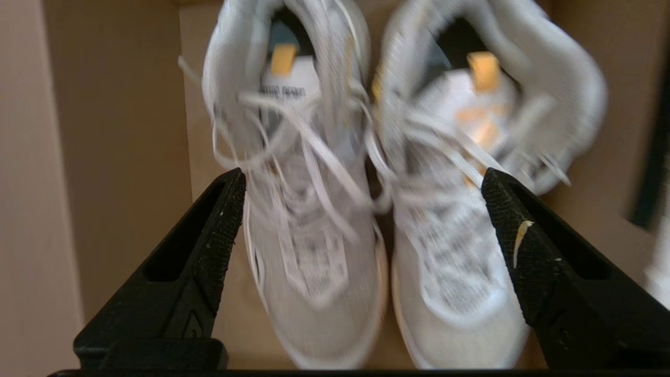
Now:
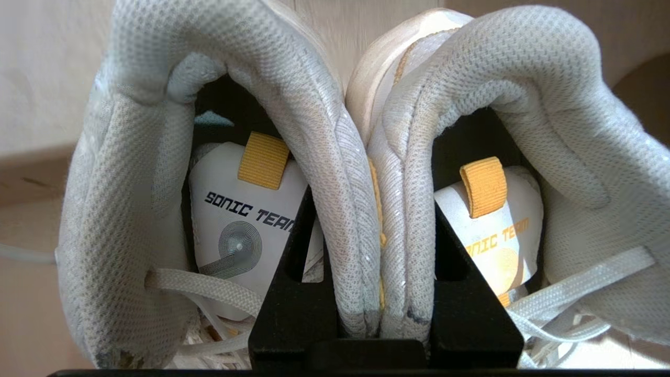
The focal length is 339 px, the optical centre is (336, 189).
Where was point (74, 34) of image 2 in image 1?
out of view
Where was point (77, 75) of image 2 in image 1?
out of view
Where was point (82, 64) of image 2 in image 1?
out of view
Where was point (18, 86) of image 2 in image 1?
out of view
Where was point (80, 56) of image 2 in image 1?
out of view
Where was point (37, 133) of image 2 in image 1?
out of view
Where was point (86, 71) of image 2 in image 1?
out of view
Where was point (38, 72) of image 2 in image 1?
out of view
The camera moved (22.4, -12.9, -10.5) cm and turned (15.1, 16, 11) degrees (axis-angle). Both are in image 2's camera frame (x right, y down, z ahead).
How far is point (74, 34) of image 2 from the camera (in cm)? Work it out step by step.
In image 1: out of view, so can't triangulate
Estimated depth ≈ 42.1 cm
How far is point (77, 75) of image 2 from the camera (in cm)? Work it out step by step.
In image 1: out of view, so can't triangulate
Estimated depth ≈ 41.6 cm
